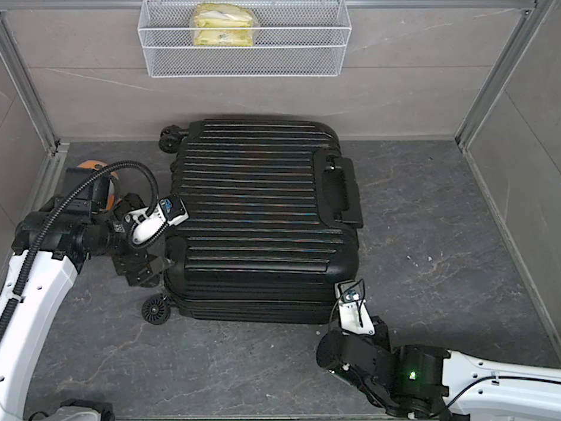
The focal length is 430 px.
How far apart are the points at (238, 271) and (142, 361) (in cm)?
29.5
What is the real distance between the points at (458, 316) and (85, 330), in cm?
78.3
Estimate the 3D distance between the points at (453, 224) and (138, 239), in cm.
78.7
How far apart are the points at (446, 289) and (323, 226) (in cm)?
36.9
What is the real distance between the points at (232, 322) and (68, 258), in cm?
48.5
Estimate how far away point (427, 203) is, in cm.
109.5
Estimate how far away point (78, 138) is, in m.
1.28
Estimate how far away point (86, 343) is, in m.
0.87
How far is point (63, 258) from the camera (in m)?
0.49
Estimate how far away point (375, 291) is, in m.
0.95
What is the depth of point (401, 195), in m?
1.12
